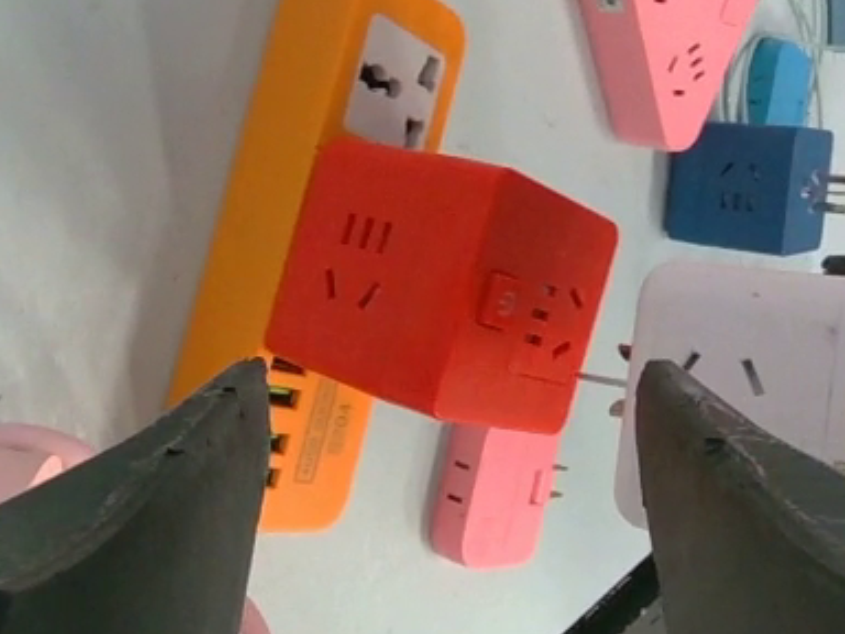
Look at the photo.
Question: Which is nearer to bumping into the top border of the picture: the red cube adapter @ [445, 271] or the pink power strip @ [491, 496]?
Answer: The red cube adapter.

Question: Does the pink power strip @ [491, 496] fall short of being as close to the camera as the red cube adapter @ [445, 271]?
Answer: Yes.

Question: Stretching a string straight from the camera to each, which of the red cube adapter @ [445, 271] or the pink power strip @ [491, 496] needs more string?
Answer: The pink power strip.

